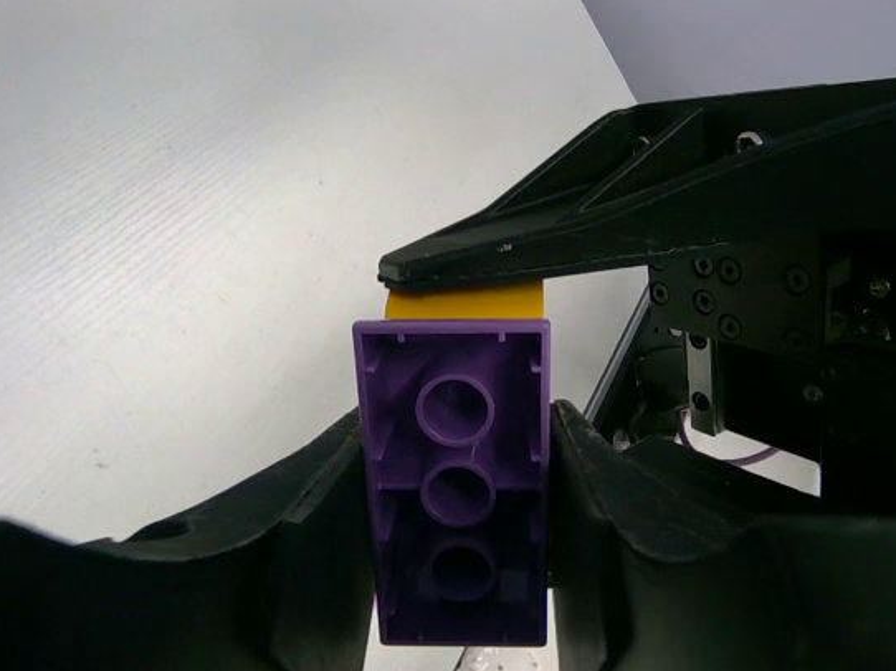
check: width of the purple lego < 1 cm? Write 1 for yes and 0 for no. 0
